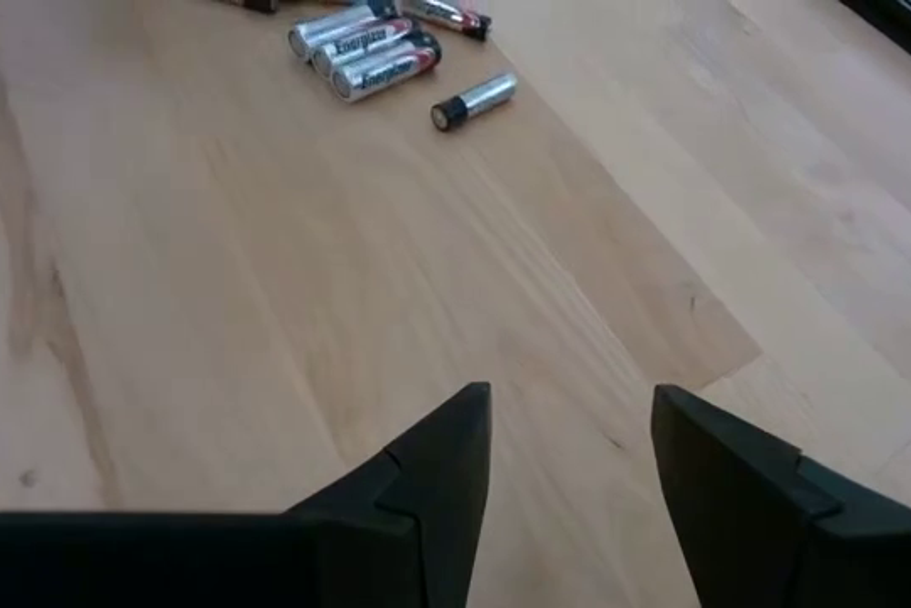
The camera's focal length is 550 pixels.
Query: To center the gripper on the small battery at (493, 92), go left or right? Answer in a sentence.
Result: The lateral correction needed for the small battery at (493, 92) is to the left.
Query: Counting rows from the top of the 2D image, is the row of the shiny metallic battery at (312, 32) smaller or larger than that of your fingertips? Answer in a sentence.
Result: The row number is smaller for the shiny metallic battery at (312, 32).
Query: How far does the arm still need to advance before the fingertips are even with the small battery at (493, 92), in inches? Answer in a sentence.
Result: In the pointing direction, the distance still to close between the jaws and the small battery at (493, 92) is 6.1 inches.
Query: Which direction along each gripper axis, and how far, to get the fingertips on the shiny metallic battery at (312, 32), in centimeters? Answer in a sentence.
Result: The TCP reaches the shiny metallic battery at (312, 32) after a tool-frame translation of 9.7 centimeters left, 8.2 centimeters up and 14.9 centimeters forward.
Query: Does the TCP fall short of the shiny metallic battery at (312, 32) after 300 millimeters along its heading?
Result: No
